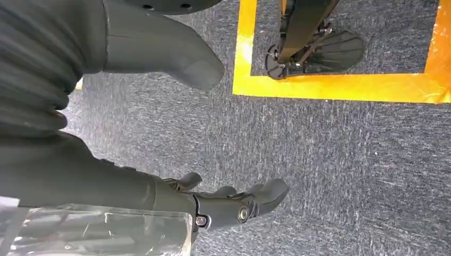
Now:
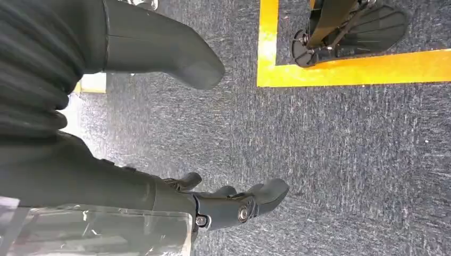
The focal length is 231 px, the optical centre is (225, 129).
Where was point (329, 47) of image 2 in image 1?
[297, 64]
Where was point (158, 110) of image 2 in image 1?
[135, 110]
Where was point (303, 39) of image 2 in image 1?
[274, 54]
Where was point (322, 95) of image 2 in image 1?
[291, 106]
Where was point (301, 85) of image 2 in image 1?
[272, 96]
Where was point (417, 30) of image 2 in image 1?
[372, 55]
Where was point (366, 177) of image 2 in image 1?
[325, 184]
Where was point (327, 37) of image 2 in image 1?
[297, 53]
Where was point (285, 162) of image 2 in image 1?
[255, 167]
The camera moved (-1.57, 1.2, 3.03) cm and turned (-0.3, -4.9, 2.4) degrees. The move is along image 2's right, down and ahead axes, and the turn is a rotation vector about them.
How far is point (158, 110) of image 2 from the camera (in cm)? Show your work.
Match in image 1: (135, 110)
Lens distortion: small
Corrected for the turn = (135, 110) rotated by (0.3, 4.9, -2.4) degrees = (156, 113)
Disparity in y = 113 - 110 = 3 px, too small to triangulate
Depth ≈ 101.1 cm
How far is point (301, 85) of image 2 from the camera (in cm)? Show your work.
Match in image 1: (272, 96)
Lens distortion: small
Corrected for the turn = (272, 96) rotated by (0.3, 4.9, -2.4) degrees = (292, 92)
Disparity in x = 292 - 301 = -9 px, too small to triangulate
Depth ≈ 59.7 cm
